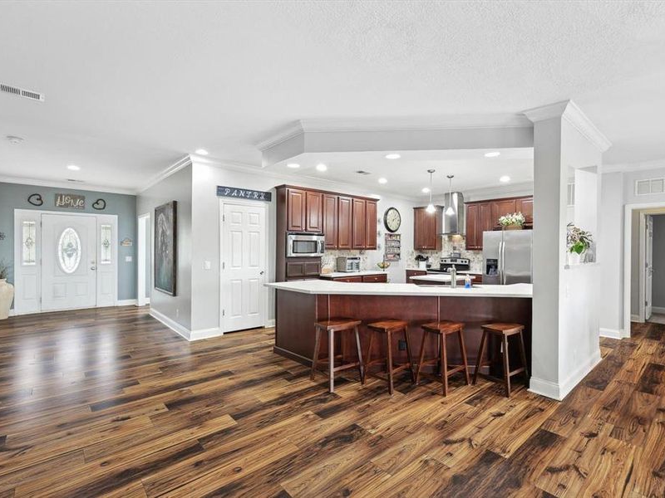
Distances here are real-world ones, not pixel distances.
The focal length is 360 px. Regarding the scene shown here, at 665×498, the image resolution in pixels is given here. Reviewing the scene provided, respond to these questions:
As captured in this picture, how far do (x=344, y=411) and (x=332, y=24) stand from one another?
2.76 meters

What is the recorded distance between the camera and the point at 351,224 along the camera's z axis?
6.96 meters

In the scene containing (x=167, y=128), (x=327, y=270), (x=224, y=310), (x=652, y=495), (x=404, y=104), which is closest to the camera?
(x=652, y=495)

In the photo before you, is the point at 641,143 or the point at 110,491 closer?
the point at 110,491

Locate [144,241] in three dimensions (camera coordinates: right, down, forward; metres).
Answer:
(-4.18, -0.16, 8.22)

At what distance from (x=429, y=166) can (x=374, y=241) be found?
2.38 m

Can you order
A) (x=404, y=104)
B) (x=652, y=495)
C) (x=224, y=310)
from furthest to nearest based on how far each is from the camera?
(x=224, y=310)
(x=404, y=104)
(x=652, y=495)

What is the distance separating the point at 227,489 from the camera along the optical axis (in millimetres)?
2051

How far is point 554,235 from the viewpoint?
10.4ft

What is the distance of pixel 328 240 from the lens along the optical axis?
6595 mm

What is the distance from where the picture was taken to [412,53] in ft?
7.73

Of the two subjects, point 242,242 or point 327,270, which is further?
point 327,270

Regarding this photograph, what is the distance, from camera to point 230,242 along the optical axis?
18.5 ft

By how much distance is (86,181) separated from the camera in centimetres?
724

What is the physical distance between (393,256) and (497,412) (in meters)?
5.27

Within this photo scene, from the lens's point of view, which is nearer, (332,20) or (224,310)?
(332,20)

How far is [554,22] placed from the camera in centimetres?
200

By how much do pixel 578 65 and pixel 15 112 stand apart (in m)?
4.81

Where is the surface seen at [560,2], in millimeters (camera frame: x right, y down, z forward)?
(1175, -1268, 1837)

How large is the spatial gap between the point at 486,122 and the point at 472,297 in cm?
175

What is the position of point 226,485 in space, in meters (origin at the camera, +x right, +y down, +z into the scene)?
(-0.60, 1.34, 2.09)

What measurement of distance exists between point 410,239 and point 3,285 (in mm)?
7934

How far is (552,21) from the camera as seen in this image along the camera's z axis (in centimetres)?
199
